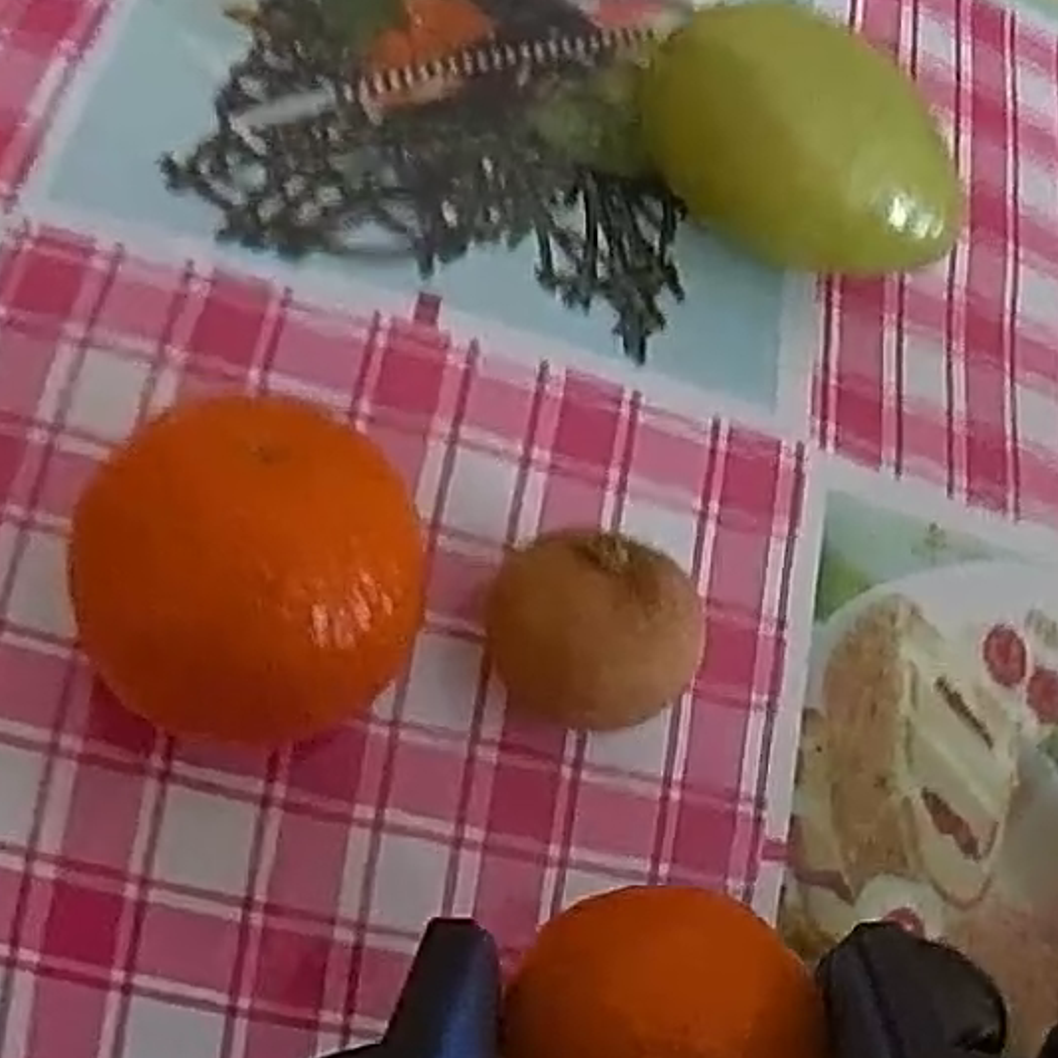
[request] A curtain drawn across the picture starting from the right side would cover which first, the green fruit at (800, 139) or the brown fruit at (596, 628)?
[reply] the green fruit
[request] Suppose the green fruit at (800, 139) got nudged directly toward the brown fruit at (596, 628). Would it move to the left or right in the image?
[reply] left
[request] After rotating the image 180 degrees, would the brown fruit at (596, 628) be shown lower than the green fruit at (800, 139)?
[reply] no
